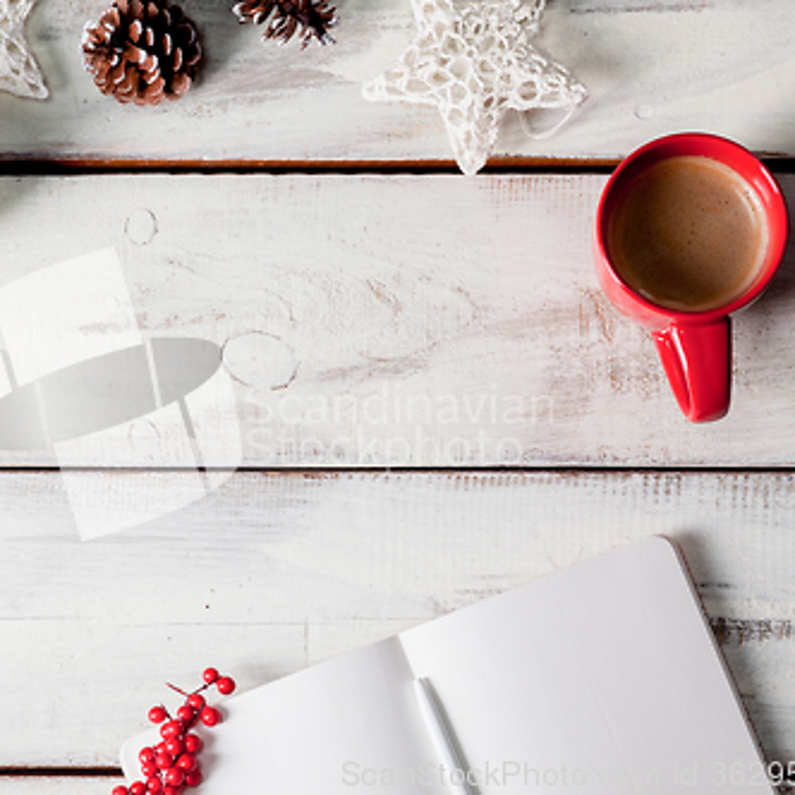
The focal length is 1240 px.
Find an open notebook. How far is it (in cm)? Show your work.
Pixel: (511, 700)
Edge pixels: (123, 753), (726, 671)
Span in the image = sqrt((726 - 123)^2 + (753 - 671)^2) = 609 px
Physical span: about 30.1 cm
Distance from the camera = focal length * physical span / span in the image = 1240 * 30.1 / 609 = 61.3 cm
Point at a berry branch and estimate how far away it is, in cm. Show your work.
Pixel: (178, 741)
Edge pixels: (147, 793), (216, 669)
Span in the image = sqrt((216 - 147)^2 + (793 - 669)^2) = 142 px
Physical span: about 7.0 cm
Distance from the camera = focal length * physical span / span in the image = 1240 * 7.0 / 142 = 61.1 cm
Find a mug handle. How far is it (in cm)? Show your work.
Pixel: (698, 367)
Edge pixels: (690, 324), (707, 420)
Span in the image = sqrt((707 - 690)^2 + (420 - 324)^2) = 97 px
Physical span: about 4.5 cm
Distance from the camera = focal length * physical span / span in the image = 1240 * 4.5 / 97 = 57.5 cm
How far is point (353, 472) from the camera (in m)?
0.639
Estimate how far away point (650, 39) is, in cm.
63.1
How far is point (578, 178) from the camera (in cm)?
63.4
